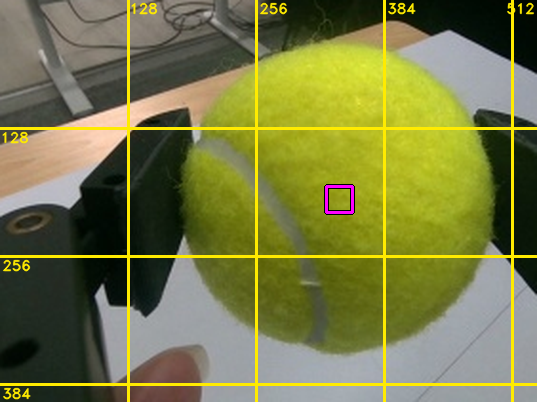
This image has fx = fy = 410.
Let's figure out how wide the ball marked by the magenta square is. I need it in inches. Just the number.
2.6
